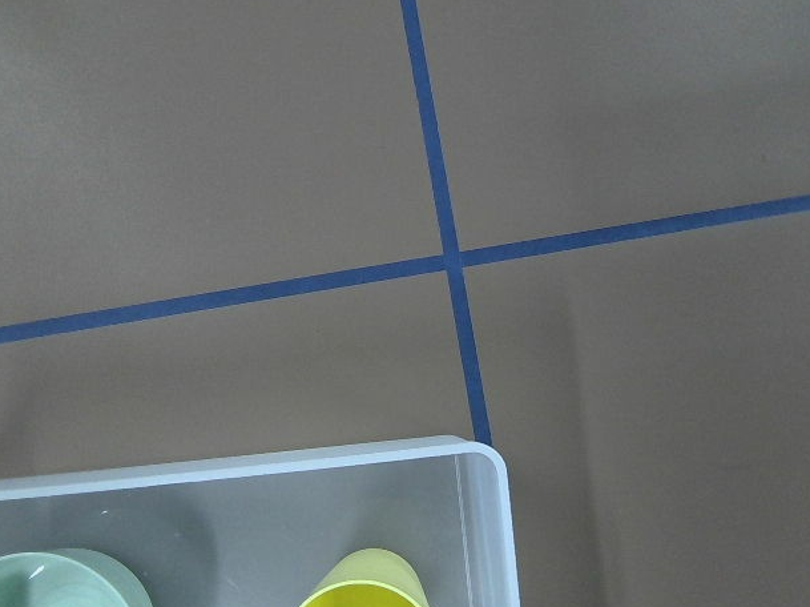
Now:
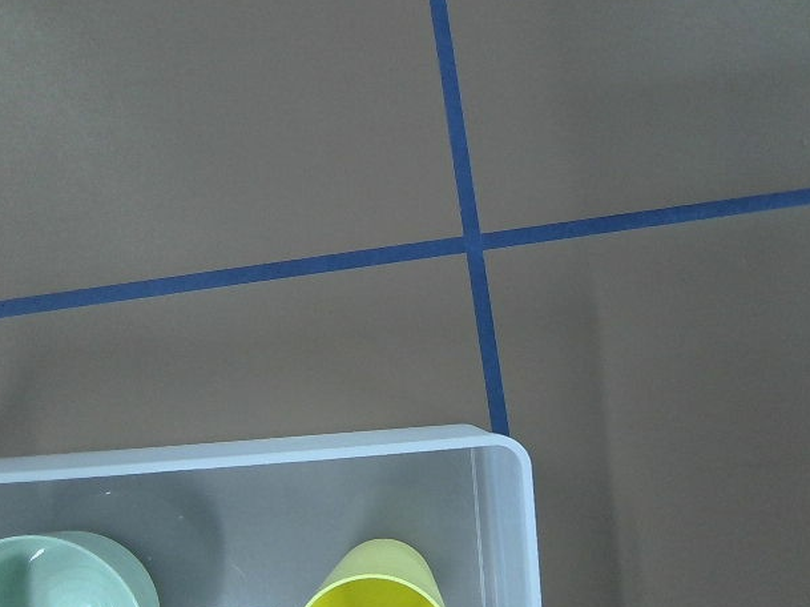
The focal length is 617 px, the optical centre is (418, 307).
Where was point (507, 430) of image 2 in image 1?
[489, 440]
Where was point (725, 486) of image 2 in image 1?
[701, 489]
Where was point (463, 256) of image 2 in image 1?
[443, 273]
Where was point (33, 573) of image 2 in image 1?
[33, 590]
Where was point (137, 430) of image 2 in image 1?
[133, 449]
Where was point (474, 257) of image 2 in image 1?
[453, 274]
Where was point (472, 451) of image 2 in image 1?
[456, 460]
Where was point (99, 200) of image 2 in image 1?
[93, 228]
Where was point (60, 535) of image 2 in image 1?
[59, 552]
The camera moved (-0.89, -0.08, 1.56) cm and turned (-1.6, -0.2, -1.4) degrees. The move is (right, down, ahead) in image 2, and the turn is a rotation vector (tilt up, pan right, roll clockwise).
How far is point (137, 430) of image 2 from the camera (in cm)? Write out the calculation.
Same point in image 1: (133, 449)
Lens distortion: small
Without the rotation = (133, 449) rotated by (1.6, 0.2, 1.4) degrees = (134, 424)
Disparity in y = 424 − 430 = -6 px, too small to triangulate
Estimated depth ≈ 36.2 cm
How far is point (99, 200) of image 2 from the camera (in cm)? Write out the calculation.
Same point in image 1: (93, 228)
Lens distortion: small
Without the rotation = (93, 228) rotated by (1.6, 0.2, 1.4) degrees = (97, 203)
Disparity in y = 203 − 200 = 3 px, too small to triangulate
Estimated depth ≈ 36.6 cm
